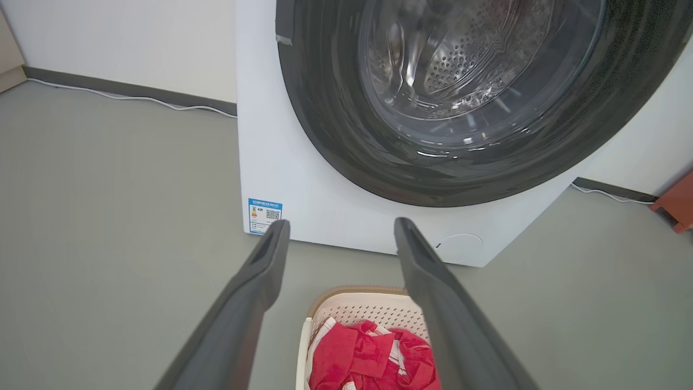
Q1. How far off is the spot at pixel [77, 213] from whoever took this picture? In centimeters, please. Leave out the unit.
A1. 51.2

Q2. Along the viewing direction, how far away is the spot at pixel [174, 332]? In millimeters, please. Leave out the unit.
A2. 413

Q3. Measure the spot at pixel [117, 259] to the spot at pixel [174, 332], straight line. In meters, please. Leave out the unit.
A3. 0.189

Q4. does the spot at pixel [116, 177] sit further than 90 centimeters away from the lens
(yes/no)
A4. No.

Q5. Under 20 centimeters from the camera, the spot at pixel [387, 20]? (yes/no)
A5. No.

